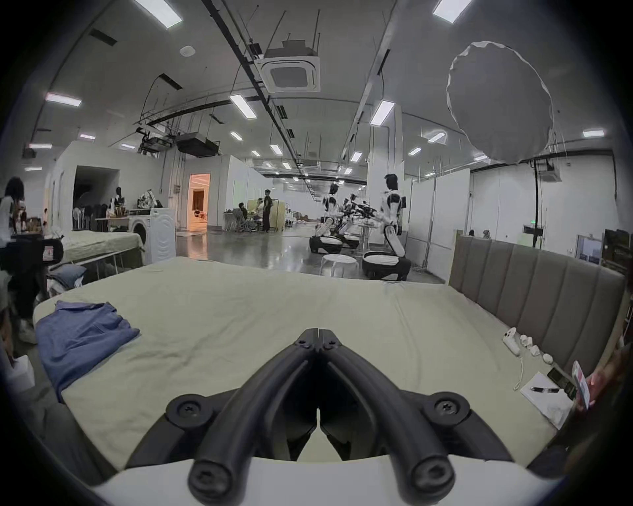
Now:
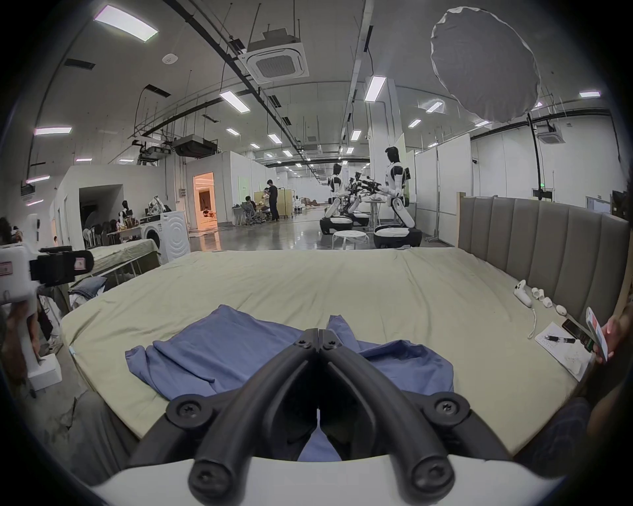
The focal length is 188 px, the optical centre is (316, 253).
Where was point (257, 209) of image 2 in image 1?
[248, 217]
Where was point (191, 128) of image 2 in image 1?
[196, 125]
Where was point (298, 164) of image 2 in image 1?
[295, 178]
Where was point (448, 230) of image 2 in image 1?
[437, 261]
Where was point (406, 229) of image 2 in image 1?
[396, 258]
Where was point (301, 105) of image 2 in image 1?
[307, 119]
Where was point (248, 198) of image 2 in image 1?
[241, 204]
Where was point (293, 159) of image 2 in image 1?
[291, 172]
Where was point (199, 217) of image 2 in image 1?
[189, 216]
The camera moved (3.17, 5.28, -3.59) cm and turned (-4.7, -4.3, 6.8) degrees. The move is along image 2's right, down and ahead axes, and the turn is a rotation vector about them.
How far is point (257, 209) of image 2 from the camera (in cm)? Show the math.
Match in image 1: (248, 217)
Lens distortion: small
With the camera's turn undone = (248, 217) rotated by (4.7, 4.3, -6.8) degrees = (258, 209)
Parallax in x = 258 - 257 = 1 px, too small to triangulate
Depth by eye: about 714.9 cm
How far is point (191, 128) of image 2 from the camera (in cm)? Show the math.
Match in image 1: (196, 125)
Lens distortion: too large to triangulate
Depth by eye: about 564.3 cm
